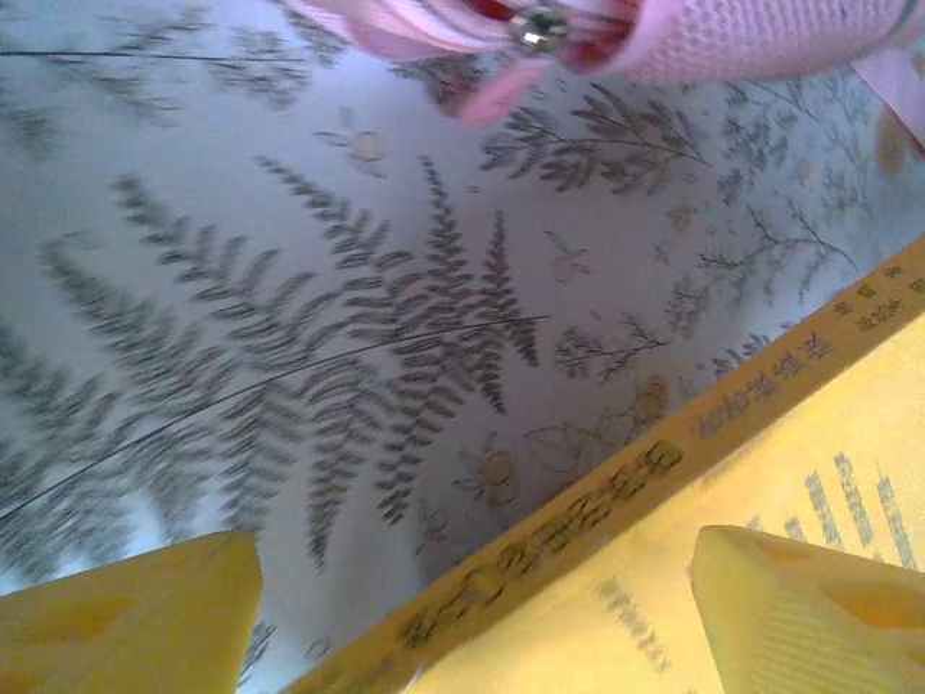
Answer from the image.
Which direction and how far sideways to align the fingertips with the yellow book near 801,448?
Something like 2.4 in to the right.

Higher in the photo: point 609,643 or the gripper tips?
The gripper tips are higher in the photo.

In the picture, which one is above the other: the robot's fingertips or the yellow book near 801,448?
In the picture, the yellow book near 801,448 is above the robot's fingertips.

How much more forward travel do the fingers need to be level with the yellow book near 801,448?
Roughly 0.7 in ahead of the tips.

